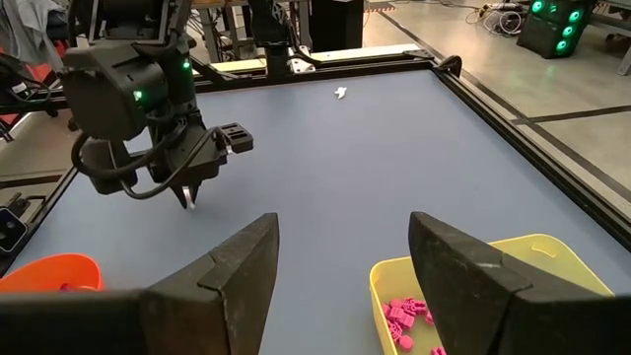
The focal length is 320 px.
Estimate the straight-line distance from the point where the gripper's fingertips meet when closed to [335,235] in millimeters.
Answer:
297

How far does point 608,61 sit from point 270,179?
347.9 centimetres

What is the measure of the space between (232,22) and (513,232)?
291.7cm

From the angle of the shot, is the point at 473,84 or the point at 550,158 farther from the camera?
the point at 473,84

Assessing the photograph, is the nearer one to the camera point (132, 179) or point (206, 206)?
point (132, 179)

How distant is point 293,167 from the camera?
0.51 metres

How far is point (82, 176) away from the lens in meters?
0.52

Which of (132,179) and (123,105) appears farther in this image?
(132,179)

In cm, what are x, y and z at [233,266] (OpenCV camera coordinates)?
(-1.7, 1.9, 6.7)

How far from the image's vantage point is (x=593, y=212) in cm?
39.8

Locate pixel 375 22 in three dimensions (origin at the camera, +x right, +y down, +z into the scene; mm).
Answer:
(743, -1872, 3902)

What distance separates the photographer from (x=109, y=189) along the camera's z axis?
0.33m

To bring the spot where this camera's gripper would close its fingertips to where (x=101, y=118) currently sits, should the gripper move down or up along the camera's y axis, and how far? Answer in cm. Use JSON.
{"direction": "up", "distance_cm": 6.4}

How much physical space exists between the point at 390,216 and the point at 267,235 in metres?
0.35

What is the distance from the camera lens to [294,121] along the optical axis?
616mm

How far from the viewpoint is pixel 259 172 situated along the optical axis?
0.51m

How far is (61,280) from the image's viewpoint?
1.135 ft

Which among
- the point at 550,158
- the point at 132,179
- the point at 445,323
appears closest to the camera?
the point at 445,323

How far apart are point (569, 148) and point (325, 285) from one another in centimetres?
207.9

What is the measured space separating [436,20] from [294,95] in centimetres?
387.2

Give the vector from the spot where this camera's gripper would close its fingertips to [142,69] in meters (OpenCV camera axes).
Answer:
(-0.154, -0.107, 0.157)

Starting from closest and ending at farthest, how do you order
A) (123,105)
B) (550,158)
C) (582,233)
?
(123,105) < (582,233) < (550,158)

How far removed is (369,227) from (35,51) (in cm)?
240.3

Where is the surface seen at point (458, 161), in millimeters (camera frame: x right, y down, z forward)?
(224, -22, 496)

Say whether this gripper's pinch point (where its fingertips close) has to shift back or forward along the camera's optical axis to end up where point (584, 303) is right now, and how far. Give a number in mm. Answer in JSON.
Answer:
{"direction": "back", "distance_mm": 63}

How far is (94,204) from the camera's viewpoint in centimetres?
47.0

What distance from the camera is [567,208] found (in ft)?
1.35
